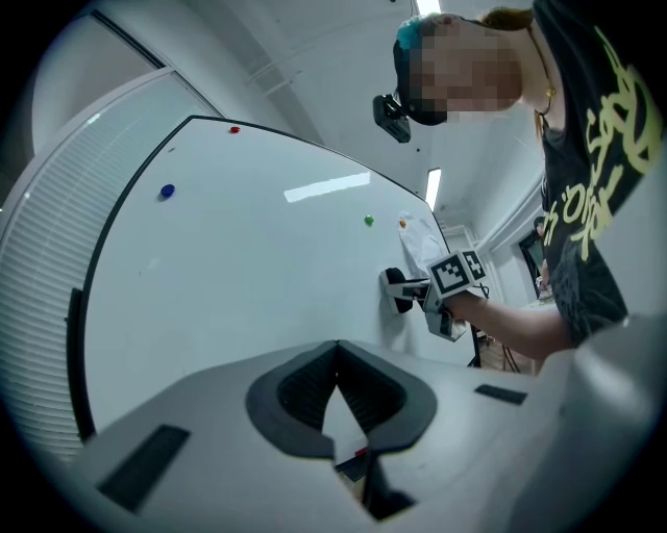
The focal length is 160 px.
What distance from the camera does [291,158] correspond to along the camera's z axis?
40.4 cm

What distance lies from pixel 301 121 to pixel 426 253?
2.14 meters

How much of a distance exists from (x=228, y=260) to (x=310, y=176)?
12.65 inches

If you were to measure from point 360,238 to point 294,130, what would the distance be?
84.46 inches

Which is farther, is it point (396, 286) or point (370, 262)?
point (370, 262)

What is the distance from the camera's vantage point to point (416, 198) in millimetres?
781

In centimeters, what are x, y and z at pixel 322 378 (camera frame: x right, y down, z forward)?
(-0.7, 7.0, 8.6)

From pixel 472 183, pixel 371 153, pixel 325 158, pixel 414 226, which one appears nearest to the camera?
pixel 325 158

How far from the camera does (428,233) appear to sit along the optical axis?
2.008 ft

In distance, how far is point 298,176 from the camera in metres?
0.39

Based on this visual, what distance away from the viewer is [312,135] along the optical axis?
1723mm

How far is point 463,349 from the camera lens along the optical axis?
487mm

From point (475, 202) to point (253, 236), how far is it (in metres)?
3.94

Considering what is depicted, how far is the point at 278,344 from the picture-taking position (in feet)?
0.74

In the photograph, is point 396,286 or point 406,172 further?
point 406,172

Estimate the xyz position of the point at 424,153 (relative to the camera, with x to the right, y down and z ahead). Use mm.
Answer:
(1370, -1716, 1896)

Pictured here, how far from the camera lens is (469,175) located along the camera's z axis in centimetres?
207.0

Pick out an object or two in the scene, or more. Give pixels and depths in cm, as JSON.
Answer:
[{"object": "eraser", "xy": [396, 275], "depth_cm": 36.3}]
